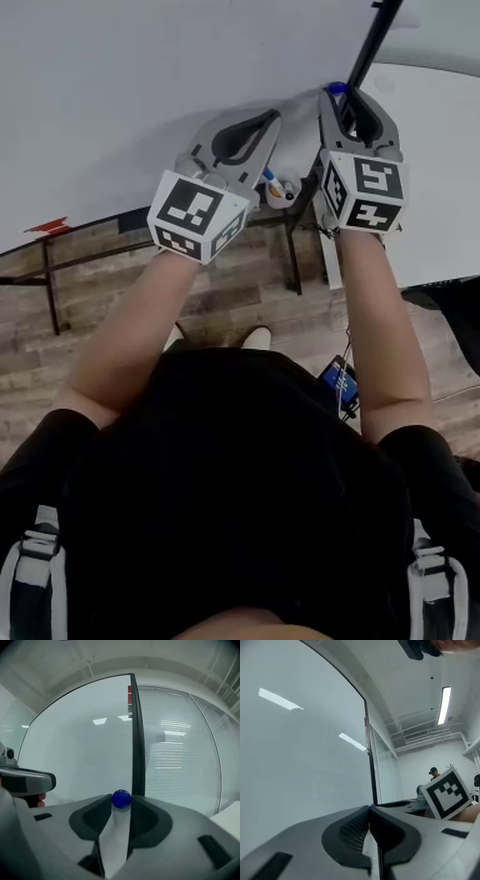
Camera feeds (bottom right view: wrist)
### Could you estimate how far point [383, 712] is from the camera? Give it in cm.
Roughly 231.9 centimeters

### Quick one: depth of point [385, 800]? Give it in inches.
Roughly 47.2 inches

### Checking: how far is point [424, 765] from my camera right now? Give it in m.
Roughly 2.578 meters

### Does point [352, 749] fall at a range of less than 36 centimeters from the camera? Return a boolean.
True

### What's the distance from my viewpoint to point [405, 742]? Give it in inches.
Roughly 111.8 inches

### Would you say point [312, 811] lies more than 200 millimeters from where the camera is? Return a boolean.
False

